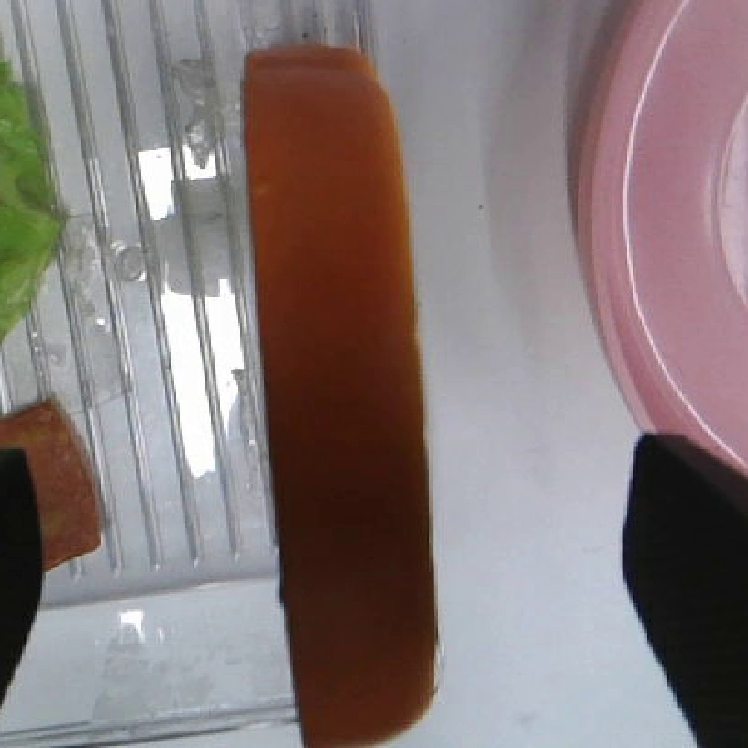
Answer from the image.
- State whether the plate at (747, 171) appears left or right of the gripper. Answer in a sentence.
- To bring the tool in line with the plate at (747, 171), nudge it right.
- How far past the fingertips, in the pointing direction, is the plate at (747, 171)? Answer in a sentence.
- Moving straight along its axis, the tool tip reaches the level of the plate at (747, 171) after 12.4 centimetres.
